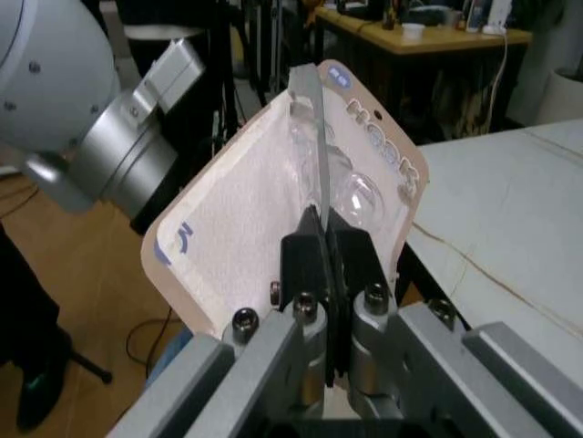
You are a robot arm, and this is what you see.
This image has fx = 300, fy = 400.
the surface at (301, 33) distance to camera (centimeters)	219.4
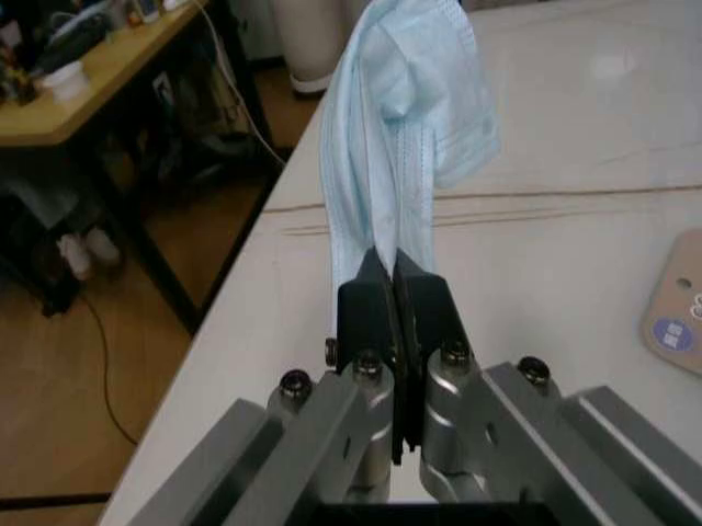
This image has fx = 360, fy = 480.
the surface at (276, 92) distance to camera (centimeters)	240.9
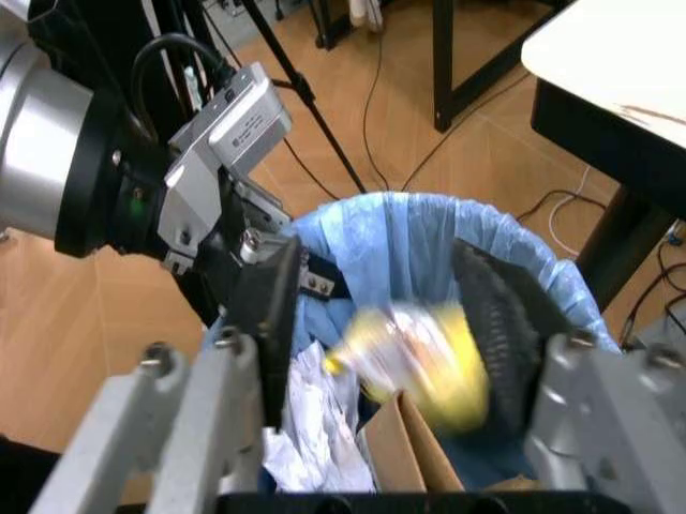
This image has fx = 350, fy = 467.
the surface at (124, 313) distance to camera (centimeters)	127.8
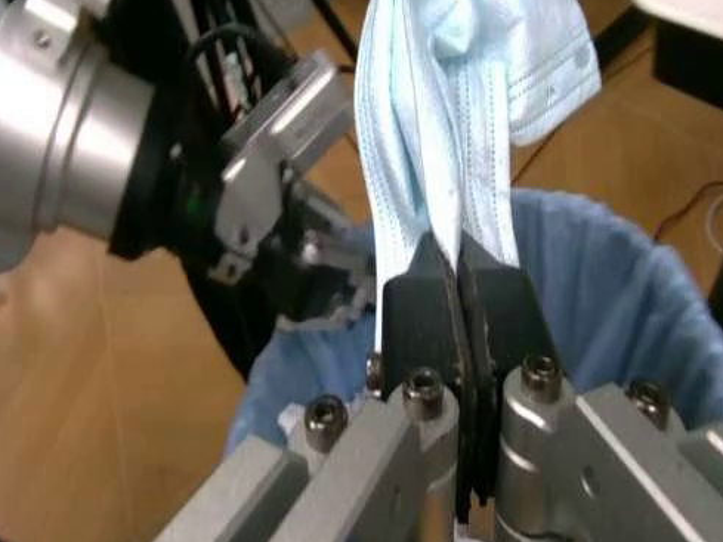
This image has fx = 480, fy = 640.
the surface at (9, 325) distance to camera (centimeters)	175.4
